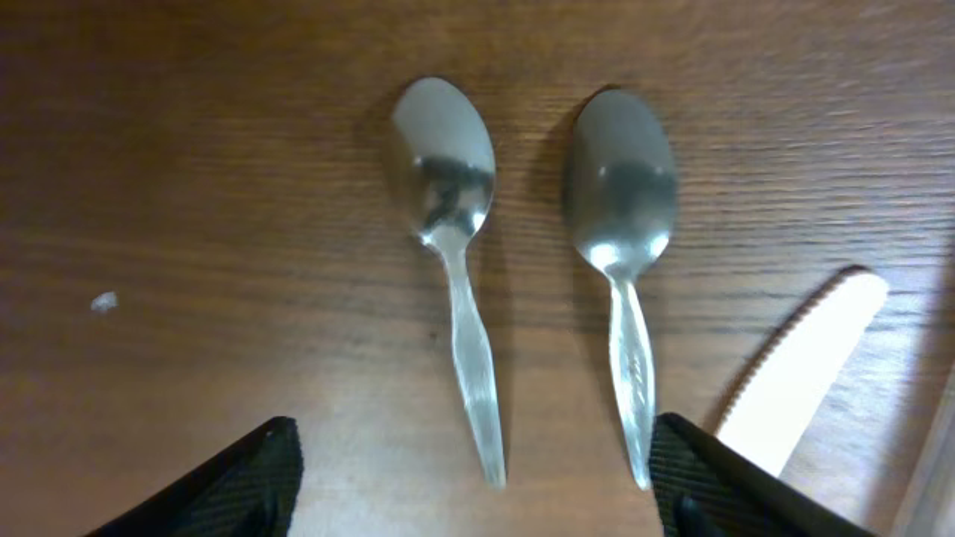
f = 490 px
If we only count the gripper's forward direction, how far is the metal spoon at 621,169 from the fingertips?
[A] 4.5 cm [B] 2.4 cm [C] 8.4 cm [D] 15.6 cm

A

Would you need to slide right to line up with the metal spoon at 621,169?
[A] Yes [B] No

A

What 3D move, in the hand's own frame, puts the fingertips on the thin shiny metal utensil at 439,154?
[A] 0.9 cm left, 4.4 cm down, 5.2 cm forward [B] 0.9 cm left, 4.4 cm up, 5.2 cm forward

B

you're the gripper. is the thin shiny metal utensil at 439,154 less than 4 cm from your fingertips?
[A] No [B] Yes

A

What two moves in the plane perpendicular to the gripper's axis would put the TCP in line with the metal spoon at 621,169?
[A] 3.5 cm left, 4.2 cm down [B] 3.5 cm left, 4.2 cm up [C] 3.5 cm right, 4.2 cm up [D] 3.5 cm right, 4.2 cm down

C

